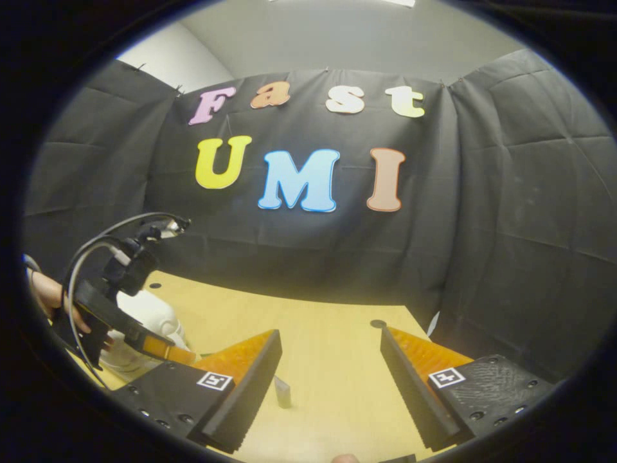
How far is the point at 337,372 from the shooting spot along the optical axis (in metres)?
0.34

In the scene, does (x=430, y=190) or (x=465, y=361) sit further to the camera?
(x=430, y=190)

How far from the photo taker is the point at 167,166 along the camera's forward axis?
91.0cm

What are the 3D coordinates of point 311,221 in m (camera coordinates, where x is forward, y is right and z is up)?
(0.800, 0.011, 0.044)

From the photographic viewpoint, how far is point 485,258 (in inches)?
20.30

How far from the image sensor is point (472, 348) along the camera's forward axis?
1.447 feet

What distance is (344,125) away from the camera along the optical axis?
0.76 metres

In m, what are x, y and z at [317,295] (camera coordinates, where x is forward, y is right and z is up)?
(0.811, 0.032, -0.301)

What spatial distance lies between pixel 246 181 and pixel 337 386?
0.87 m

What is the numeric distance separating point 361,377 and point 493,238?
652mm

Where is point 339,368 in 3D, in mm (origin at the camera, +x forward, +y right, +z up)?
(350, 57, -342)

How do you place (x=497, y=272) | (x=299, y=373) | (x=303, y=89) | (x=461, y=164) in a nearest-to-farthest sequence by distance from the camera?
1. (x=299, y=373)
2. (x=497, y=272)
3. (x=461, y=164)
4. (x=303, y=89)

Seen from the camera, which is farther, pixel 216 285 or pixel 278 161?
pixel 216 285

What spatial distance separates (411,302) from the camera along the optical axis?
0.74 m

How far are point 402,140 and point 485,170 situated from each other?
379 millimetres

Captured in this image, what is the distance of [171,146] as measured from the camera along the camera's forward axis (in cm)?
90.6

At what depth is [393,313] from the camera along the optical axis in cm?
59.9

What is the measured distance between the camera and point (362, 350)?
0.41 metres

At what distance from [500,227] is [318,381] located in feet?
2.48

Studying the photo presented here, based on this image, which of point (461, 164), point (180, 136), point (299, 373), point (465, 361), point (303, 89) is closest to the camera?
point (465, 361)

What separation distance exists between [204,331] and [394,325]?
55.8 centimetres

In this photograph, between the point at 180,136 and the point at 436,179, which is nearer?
the point at 436,179

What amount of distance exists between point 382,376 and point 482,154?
3.033 feet
